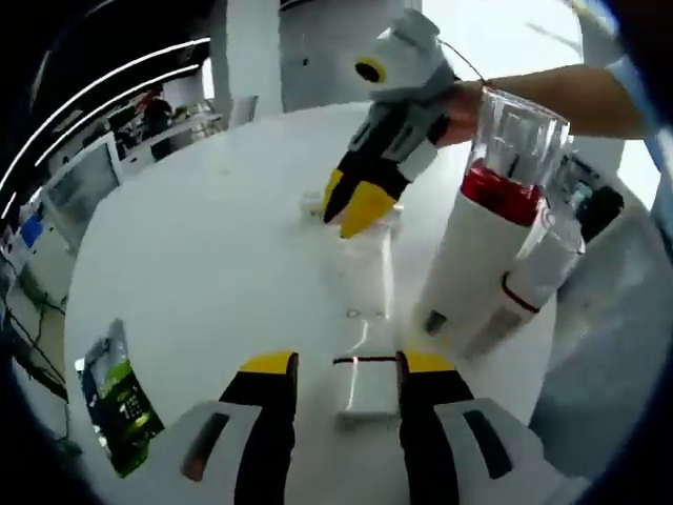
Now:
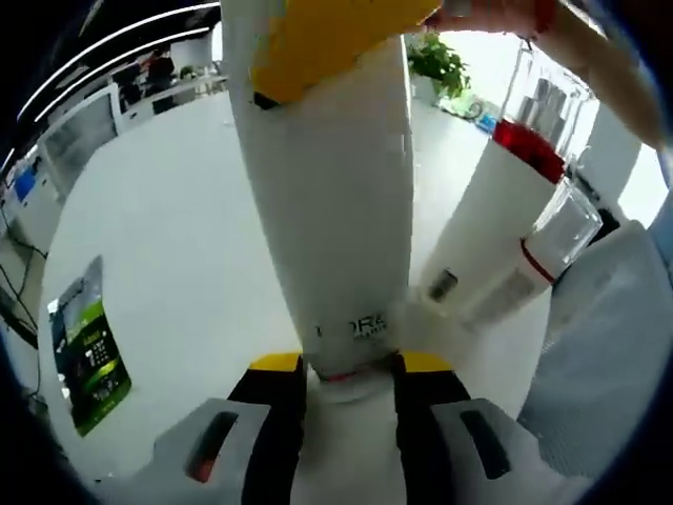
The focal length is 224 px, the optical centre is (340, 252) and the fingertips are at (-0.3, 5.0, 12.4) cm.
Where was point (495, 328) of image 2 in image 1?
[490, 356]
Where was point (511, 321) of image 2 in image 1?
[504, 349]
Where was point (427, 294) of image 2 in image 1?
[420, 328]
